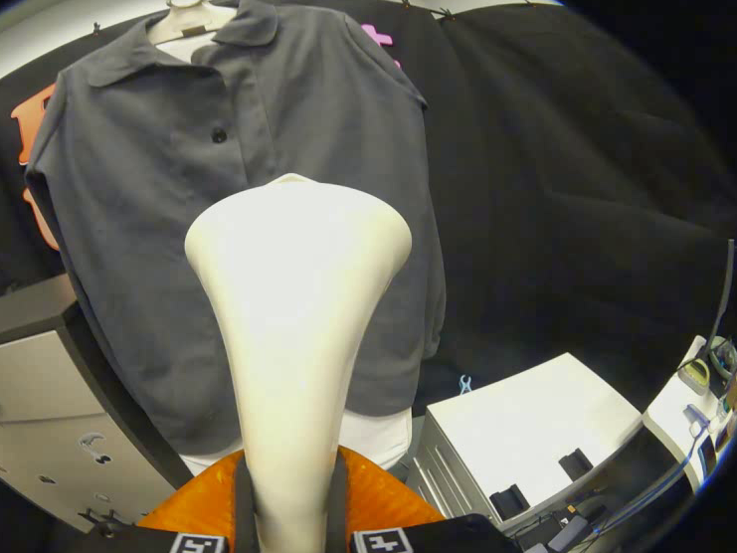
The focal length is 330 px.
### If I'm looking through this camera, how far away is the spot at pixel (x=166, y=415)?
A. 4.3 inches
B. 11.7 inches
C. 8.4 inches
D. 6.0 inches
B

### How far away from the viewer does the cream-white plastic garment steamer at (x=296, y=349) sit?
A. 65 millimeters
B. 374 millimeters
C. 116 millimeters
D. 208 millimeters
C

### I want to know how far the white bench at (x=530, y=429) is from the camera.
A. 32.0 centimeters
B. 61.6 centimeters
B

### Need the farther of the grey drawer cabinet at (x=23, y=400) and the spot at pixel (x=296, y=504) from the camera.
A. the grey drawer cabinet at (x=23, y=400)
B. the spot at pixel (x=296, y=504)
A

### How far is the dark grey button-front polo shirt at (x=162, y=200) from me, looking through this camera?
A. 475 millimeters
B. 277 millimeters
B

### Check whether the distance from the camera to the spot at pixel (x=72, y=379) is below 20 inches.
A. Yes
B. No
A

